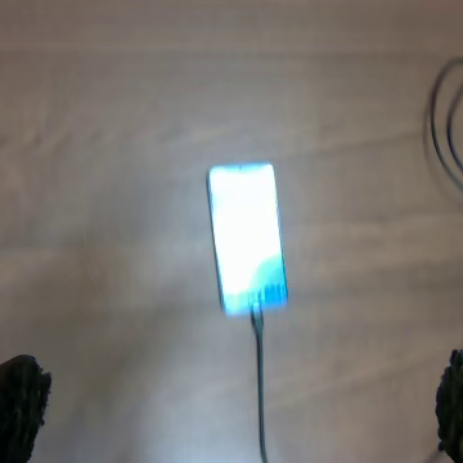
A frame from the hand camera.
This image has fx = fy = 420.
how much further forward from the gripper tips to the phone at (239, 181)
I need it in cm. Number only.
37.6
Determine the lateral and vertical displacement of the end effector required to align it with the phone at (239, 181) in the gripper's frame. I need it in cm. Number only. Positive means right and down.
-1.0, 8.4
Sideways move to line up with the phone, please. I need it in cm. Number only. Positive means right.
-1.0
